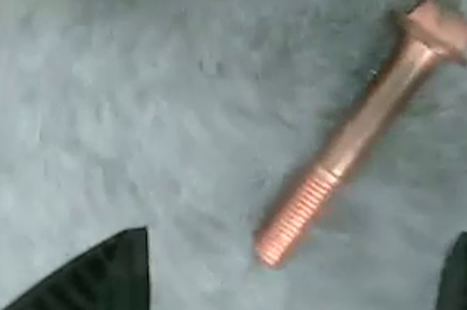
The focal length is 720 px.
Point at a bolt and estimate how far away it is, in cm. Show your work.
Pixel: (367, 130)
Endpoints: (261, 223), (455, 13)
Apparent size = √((455 − 261)² + (223 − 13)²) = 286 px
Physical size ≈ 6.9 cm
Depth = focal length × physical size ÷ apparent size = 720 × 6.9 ÷ 286 = 17.4 cm
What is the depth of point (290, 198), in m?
0.180
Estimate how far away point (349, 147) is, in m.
0.174
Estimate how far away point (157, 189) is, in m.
0.187
